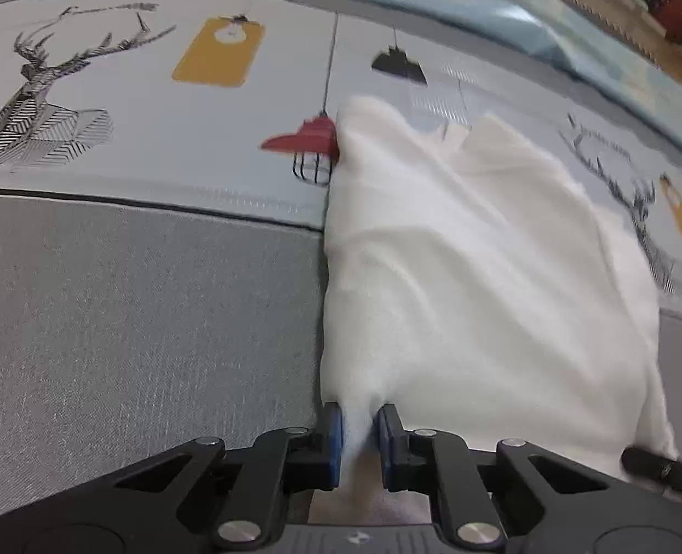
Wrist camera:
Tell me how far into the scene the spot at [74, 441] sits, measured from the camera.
It's roughly 14.0 centimetres from the lens.

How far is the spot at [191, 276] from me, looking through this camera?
Around 19.4 centimetres.

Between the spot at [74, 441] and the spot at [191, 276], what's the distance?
Just about 9.8 centimetres.

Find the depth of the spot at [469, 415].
Depth: 15.8 centimetres.

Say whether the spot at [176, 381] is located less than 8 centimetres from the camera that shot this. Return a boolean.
false

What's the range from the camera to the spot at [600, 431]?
It's about 17.0 centimetres away.

